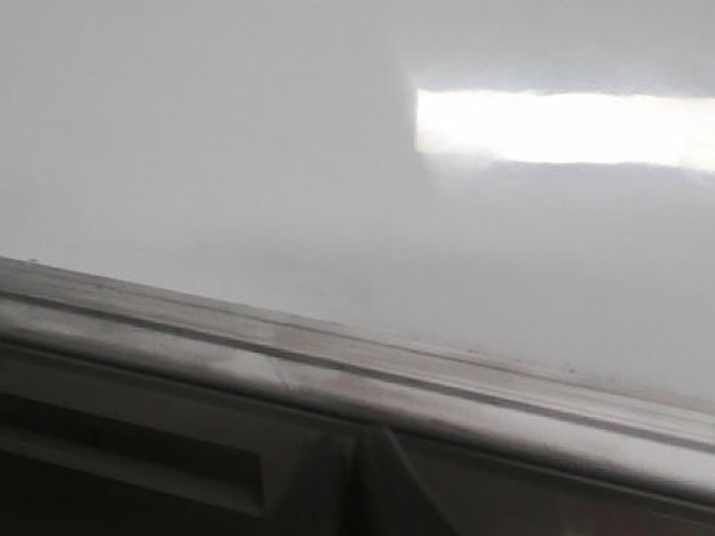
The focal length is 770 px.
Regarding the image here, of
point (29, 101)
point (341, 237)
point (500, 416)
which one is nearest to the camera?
point (500, 416)

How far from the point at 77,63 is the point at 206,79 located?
0.040 metres

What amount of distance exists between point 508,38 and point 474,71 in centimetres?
1.3

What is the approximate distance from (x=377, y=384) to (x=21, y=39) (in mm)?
150

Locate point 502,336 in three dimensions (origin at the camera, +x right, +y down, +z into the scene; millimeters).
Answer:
(36, 17, 190)

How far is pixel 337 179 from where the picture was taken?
208mm

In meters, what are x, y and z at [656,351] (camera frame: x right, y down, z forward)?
(0.072, 0.020, 0.185)

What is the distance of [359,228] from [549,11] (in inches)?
3.10

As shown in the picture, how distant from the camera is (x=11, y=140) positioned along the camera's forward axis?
224mm

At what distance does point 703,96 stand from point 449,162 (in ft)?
0.218

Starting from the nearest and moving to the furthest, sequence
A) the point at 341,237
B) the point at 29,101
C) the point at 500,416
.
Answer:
the point at 500,416
the point at 341,237
the point at 29,101

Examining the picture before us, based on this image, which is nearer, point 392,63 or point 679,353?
point 679,353

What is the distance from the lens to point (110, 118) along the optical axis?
222 millimetres

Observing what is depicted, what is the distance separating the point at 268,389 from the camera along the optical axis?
0.621ft

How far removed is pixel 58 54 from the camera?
0.229 meters

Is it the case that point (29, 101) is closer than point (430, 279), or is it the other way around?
point (430, 279)

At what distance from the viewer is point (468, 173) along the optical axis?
0.203 meters

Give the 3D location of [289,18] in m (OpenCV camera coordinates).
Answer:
(-0.020, -0.072, 0.222)

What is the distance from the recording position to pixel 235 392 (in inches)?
7.53

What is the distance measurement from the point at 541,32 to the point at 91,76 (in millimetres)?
129

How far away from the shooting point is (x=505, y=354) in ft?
0.617

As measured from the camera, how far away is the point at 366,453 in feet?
0.343

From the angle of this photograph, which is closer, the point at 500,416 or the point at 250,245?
the point at 500,416
